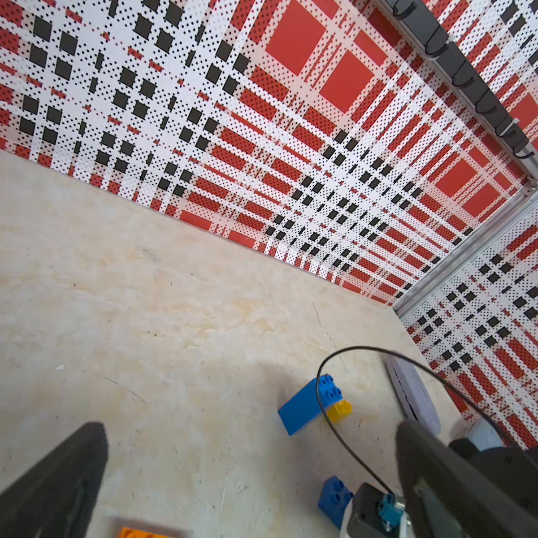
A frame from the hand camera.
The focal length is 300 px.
**Scanning this photo from top to bottom, which do you reach first, the tall blue brick located at column 299, row 411 or the lego located at column 335, row 497?**
The tall blue brick.

**With scissors working down from the picture's top, which of the lego located at column 335, row 497 or the tall blue brick located at column 299, row 411 do they reach first?**
The tall blue brick.

